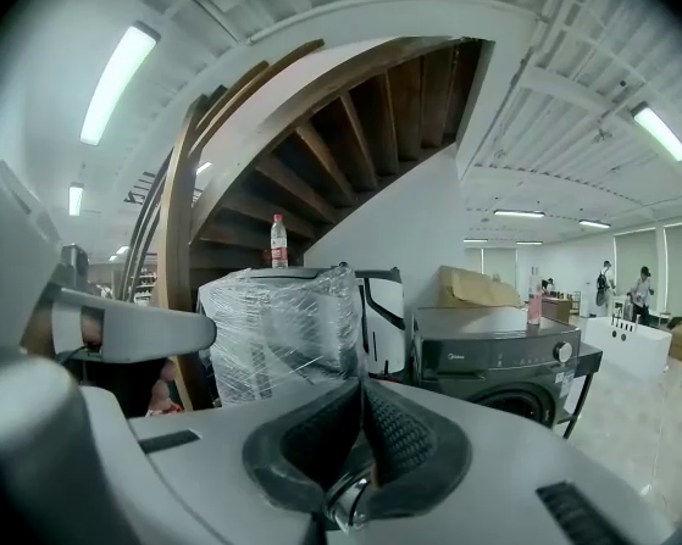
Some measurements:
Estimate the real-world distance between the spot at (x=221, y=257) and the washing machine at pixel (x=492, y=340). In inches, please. roughly 66.2 inches
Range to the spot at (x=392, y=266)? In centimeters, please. 186.0 centimeters, roughly.
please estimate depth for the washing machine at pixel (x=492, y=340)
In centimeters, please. I'd say 40.1 centimeters.
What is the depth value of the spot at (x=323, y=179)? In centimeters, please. Somewhere near 134.9 centimeters.
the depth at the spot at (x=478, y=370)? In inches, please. About 16.1 inches from the camera.
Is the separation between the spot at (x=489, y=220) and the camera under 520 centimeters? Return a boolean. True
